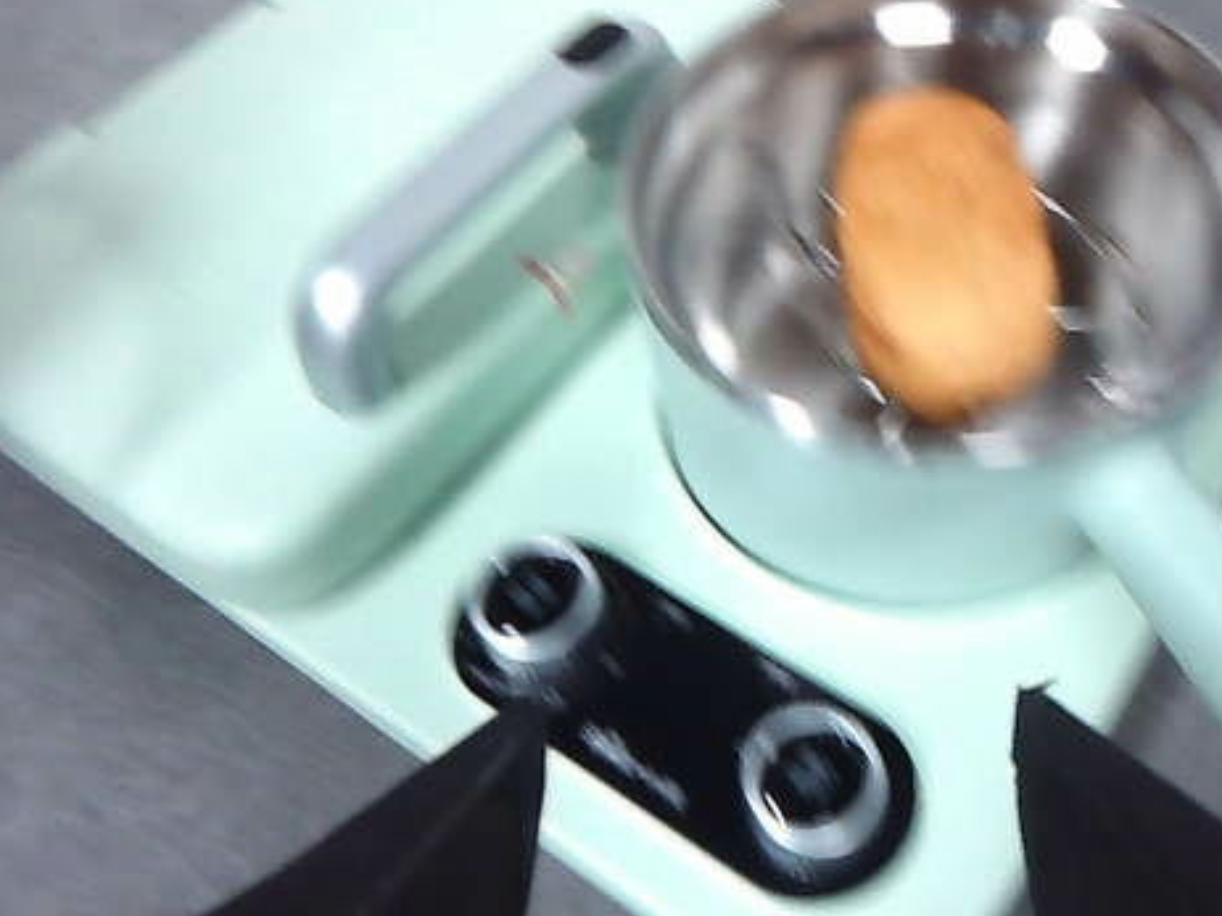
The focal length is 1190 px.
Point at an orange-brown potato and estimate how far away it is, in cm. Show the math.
Position in the image: (948, 265)
Endpoints: (843, 269), (1046, 236)
Size in pixels = sqrt((1046 - 843)**2 + (269 - 236)**2) = 206 px
Physical size ~ 4.8 cm
Distance from the camera = focal length * physical size / size in pixels = 1190 * 4.8 / 206 = 27.7 cm
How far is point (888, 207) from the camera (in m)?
0.288
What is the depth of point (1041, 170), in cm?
32.6
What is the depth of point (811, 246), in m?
0.326
